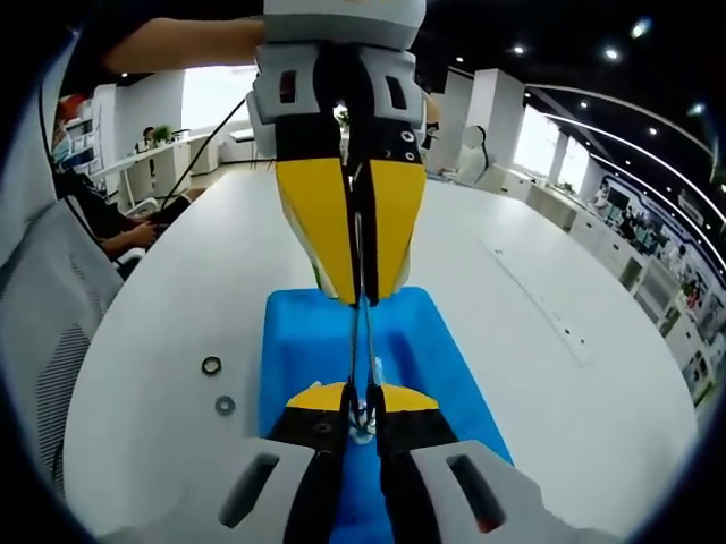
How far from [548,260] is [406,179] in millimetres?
526

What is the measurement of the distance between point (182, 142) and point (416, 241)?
11.764ft

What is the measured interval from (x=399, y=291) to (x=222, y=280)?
7.72 inches

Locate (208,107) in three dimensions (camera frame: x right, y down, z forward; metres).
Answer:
(-2.819, -3.071, 2.789)

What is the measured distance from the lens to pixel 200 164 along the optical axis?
9.705 ft

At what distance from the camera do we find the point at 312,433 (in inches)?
2.54

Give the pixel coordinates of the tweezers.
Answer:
(353,349)

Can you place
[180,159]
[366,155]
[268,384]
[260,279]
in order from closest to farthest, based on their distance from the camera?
[366,155] → [268,384] → [260,279] → [180,159]

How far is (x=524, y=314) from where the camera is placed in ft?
0.866

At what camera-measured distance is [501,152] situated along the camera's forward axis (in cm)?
331.4

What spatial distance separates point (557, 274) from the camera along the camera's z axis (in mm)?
375

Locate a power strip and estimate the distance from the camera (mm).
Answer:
[545,304], 287 mm

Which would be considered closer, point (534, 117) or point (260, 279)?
point (260, 279)

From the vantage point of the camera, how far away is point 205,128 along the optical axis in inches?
119.14

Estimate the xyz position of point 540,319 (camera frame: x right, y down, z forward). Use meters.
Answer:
(0.239, 0.057, 0.260)

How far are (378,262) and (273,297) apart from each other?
111 mm

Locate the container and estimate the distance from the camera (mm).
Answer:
(318, 331), 190 mm

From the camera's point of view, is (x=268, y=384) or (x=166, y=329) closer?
(x=268, y=384)

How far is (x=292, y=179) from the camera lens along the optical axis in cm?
6.7

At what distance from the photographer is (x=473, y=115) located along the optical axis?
3.206m
